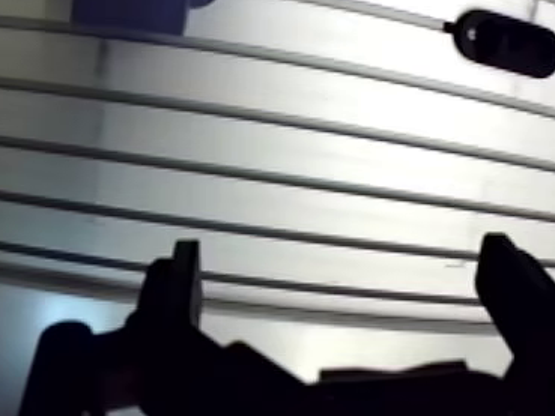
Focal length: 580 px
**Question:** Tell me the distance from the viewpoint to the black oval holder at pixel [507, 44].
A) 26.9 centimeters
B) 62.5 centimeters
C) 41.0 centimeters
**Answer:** C

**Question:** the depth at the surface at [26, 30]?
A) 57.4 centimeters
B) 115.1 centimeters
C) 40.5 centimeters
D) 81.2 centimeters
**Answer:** C

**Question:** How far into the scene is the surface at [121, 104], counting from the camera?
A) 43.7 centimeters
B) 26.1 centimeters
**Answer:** A

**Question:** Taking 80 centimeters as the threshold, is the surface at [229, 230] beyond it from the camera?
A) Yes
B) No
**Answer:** B

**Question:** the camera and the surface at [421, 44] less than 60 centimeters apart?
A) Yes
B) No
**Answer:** A

